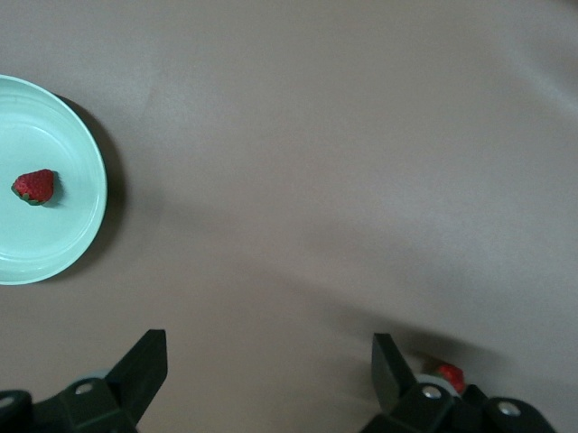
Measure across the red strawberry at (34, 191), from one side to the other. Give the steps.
Physical size ≈ 3.0 cm
Edges: (30, 173), (38, 204)
Size in pixels = √((38 − 30)² + (204 − 173)²) = 32 px
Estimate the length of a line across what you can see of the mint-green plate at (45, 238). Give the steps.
Physical size ≈ 17.2 cm
Edges: (53, 95), (53, 275)
Size in pixels = 275 − 95 = 180 px
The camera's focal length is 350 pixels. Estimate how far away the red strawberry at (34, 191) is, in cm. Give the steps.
Distance = focal length × physical size / size in pixels = 350 × 3.0 / 32 = 32.8 cm
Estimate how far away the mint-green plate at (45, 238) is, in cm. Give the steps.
Distance = focal length × physical size / size in pixels = 350 × 17.2 / 180 = 33.4 cm
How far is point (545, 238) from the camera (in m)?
0.373
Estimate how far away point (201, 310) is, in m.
0.375
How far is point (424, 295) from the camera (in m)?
0.379
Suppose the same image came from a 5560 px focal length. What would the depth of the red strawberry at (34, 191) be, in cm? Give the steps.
Distance = focal length × physical size / size in pixels = 5560 × 3.0 / 32 = 521.2 cm
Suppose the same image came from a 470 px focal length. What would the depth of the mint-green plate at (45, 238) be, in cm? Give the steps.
Distance = focal length × physical size / size in pixels = 470 × 17.2 / 180 = 44.9 cm
